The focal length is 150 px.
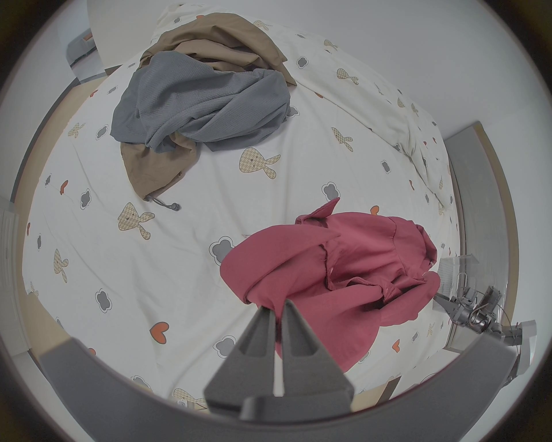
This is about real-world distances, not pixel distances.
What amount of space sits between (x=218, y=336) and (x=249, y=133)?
36.6 cm

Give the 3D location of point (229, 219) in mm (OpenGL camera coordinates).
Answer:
(-78, 3, -246)

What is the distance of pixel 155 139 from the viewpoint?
0.169m

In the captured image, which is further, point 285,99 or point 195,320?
point 285,99

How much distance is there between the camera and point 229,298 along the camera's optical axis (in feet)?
0.721

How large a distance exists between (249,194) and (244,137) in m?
0.114

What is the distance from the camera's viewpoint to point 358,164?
0.351 meters

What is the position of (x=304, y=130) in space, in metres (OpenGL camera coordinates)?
(0.068, 0.219, -0.321)

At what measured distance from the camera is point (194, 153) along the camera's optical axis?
0.235m

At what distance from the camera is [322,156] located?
31.9 cm

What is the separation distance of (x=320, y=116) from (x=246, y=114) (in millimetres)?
250

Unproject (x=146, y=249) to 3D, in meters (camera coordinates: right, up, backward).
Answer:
(-0.219, -0.047, -0.201)

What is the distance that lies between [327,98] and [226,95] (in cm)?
37.7

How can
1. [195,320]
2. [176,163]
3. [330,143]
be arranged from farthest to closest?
[330,143]
[176,163]
[195,320]

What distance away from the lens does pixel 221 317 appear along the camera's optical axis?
209 mm

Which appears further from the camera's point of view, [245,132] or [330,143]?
[330,143]

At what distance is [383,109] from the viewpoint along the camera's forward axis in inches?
14.29

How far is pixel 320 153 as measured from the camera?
0.320 meters

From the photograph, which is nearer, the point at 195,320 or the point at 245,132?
the point at 195,320

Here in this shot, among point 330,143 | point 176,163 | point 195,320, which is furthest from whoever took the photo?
point 330,143

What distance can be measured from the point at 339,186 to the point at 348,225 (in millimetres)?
133

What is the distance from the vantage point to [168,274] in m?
0.204

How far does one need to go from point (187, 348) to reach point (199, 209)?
0.243 meters
